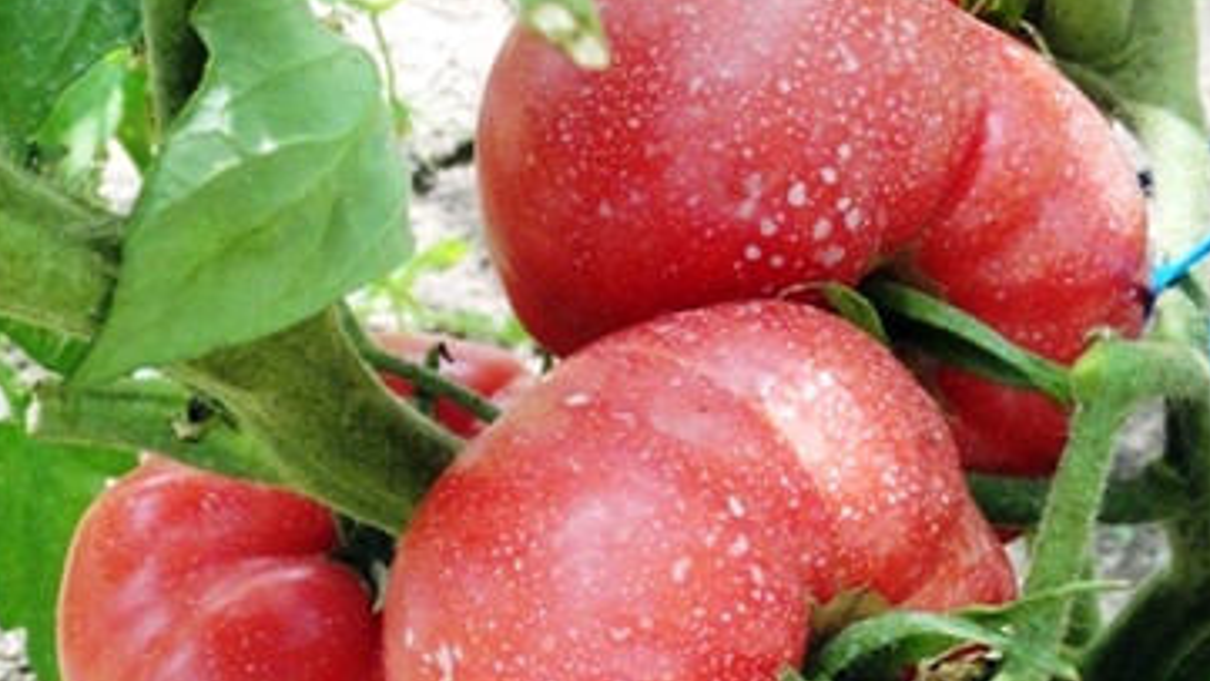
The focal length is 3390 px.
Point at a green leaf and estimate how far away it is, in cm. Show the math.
Location: (25, 525)
Opposite edges: (21, 427), (35, 672)
Span in pixels = sqrt((35 - 21)^2 + (672 - 427)^2) = 245 px
Real span ≈ 4.5 cm
Distance = focal length * real span / span in pixels = 3390 * 4.5 / 245 = 62.3 cm
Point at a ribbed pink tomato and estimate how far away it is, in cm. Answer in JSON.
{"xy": [668, 652], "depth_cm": 44.0}
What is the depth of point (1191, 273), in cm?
52.6
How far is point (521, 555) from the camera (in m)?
0.45
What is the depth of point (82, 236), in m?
0.41
